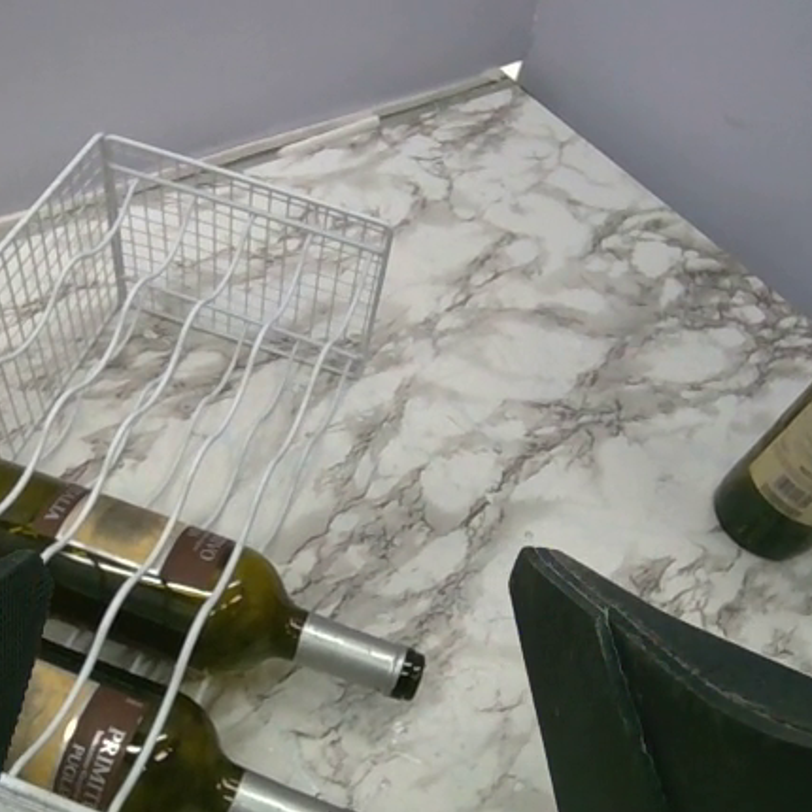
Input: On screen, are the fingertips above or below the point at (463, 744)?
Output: above
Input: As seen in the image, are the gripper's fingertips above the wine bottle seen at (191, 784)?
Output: yes
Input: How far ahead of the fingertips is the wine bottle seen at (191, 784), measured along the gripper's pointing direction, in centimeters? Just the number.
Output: 5.0
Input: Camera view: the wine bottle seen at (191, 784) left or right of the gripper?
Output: left
